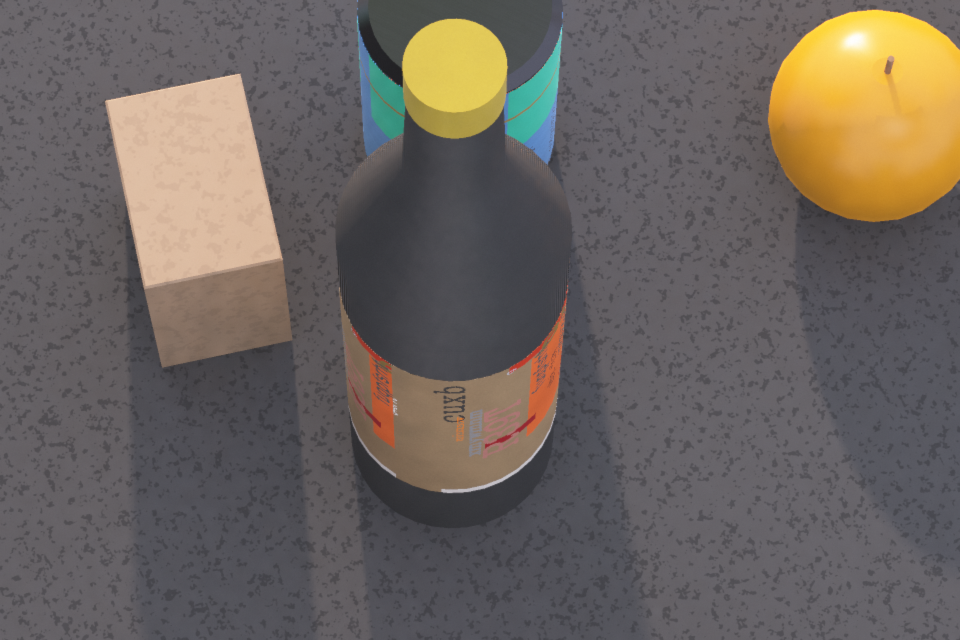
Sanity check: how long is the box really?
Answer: Maybe 10.5 cm.
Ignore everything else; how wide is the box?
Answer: About 5.0 cm.
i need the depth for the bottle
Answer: 96.3 cm.
